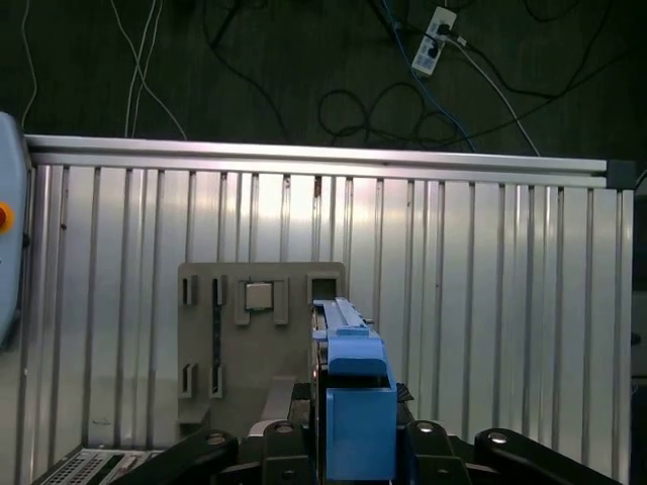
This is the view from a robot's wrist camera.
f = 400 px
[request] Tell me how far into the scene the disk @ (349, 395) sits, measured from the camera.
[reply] 0.116 meters from the camera.
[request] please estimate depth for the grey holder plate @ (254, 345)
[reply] Somewhere near 0.497 meters.
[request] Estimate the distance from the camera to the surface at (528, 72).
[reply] It's 1.391 meters away.
